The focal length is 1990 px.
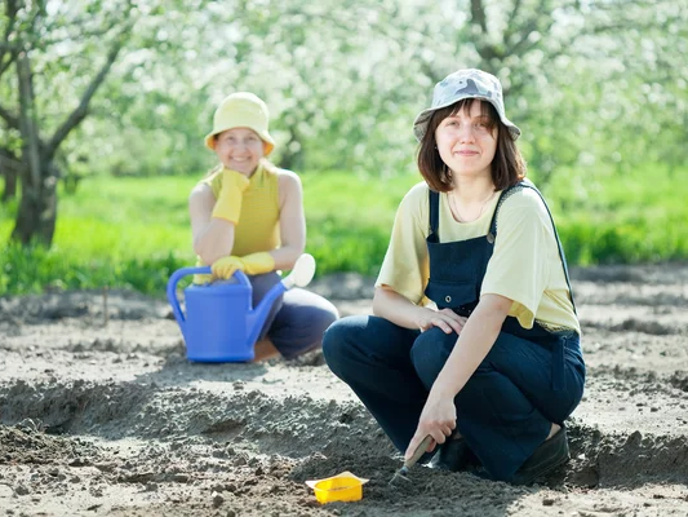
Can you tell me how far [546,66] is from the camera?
1581 cm

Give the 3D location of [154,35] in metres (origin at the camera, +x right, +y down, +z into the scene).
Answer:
(-1.25, -1.46, 13.06)

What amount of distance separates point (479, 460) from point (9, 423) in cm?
206

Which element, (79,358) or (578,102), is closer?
(79,358)

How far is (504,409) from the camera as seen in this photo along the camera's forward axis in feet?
16.3

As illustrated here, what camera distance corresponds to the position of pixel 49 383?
707cm

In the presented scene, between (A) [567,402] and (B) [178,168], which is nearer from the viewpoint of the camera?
(A) [567,402]

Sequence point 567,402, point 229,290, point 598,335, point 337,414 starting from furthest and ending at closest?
point 598,335 → point 229,290 → point 337,414 → point 567,402

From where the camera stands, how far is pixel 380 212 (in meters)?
24.2

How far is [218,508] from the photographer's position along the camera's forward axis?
461 cm

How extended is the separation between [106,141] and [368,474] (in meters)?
15.6

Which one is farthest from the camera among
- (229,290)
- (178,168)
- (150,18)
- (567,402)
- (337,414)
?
(178,168)

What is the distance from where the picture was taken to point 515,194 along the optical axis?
497 cm

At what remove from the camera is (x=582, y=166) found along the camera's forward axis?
55.1 ft

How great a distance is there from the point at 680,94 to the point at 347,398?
9.88 metres

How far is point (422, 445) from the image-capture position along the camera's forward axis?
4748 mm

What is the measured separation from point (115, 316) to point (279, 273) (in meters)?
2.68

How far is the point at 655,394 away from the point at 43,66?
272 inches

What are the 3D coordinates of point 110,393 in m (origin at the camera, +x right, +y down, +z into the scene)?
(-0.81, 0.47, 6.92)

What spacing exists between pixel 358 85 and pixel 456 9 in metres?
1.19

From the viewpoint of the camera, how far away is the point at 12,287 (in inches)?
474

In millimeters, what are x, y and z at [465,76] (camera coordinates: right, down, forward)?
(306, -458, 5019)

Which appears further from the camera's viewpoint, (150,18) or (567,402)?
(150,18)
